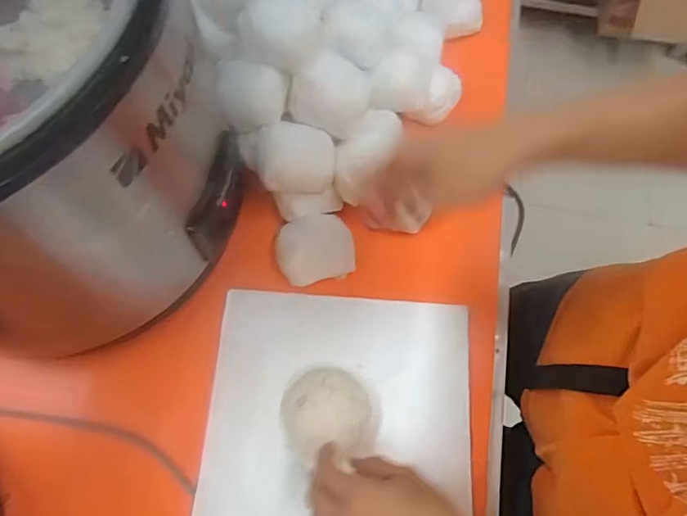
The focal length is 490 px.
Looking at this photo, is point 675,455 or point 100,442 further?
point 100,442

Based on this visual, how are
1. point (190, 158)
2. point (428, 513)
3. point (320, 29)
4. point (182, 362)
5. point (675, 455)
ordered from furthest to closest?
1. point (182, 362)
2. point (320, 29)
3. point (190, 158)
4. point (428, 513)
5. point (675, 455)

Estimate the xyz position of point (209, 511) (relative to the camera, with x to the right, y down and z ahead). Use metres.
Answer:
(-0.129, 0.245, 0.471)

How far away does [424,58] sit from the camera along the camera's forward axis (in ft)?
1.968

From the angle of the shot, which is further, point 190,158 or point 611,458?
point 190,158

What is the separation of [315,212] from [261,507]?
31.5 centimetres

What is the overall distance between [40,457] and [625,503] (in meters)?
0.533

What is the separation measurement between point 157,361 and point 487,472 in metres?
0.394

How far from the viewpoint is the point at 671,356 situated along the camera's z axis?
0.952 feet

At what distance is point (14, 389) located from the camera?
0.537 meters

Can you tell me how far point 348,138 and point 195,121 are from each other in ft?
0.529

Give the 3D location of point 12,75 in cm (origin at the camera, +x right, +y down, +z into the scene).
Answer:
(-35.8, -19.7, 52.7)

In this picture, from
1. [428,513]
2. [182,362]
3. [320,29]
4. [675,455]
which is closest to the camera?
[675,455]

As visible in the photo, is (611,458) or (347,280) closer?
(611,458)

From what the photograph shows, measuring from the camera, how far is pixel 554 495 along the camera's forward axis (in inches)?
17.33

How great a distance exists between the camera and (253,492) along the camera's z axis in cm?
49.1

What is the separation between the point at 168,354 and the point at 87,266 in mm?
186

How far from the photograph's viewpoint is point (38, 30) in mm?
512

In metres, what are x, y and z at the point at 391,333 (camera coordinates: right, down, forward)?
(0.054, 0.085, 0.544)

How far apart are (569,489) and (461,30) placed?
0.567 meters

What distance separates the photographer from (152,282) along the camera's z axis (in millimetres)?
486

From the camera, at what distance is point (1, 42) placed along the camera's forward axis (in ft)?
1.691

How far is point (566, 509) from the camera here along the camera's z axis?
0.425m
